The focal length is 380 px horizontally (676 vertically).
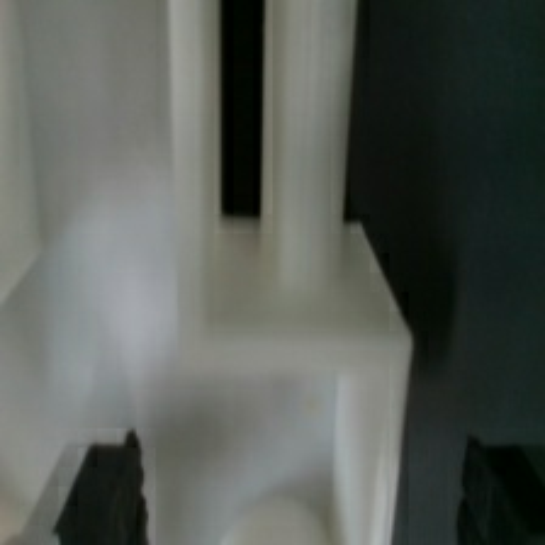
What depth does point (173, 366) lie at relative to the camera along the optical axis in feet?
0.284

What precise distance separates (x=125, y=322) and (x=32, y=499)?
0.117 feet

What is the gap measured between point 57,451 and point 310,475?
59 millimetres

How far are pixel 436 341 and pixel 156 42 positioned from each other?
7.2cm

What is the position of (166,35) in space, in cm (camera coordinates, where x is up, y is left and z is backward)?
(2.5, 2.1, -7.3)

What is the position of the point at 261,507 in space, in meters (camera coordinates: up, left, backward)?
(-0.032, 0.004, -0.093)

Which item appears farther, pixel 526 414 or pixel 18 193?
pixel 526 414

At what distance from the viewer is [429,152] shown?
3.21 inches

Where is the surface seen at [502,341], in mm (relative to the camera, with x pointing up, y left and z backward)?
(-10, -54, -92)

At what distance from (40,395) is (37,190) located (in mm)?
27

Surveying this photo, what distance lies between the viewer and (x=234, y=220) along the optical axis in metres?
0.081

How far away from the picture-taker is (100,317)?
0.272 feet

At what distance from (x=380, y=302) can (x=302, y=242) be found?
0.014 meters

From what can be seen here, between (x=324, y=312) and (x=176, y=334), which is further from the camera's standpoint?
(x=176, y=334)

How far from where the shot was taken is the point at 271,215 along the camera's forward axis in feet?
0.227

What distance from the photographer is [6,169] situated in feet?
0.220

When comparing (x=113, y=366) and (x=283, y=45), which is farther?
(x=113, y=366)

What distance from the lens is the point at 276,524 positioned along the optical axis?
8.9 cm

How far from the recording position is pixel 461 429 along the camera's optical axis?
9.7cm

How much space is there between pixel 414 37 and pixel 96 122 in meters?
0.063

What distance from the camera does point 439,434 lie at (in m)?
0.096
